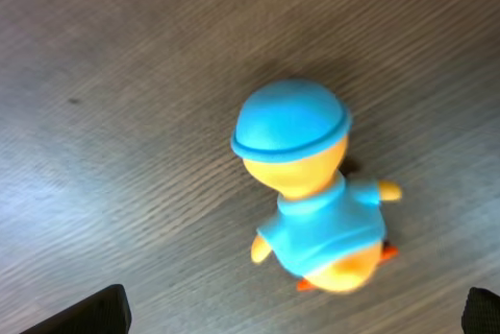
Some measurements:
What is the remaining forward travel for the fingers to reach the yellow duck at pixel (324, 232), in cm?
Around 6 centimetres forward.
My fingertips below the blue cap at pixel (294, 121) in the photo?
Yes.
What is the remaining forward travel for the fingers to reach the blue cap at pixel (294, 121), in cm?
Around 6 centimetres forward.
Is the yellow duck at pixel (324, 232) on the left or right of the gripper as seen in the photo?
Hmm, right.
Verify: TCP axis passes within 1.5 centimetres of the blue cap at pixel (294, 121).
no
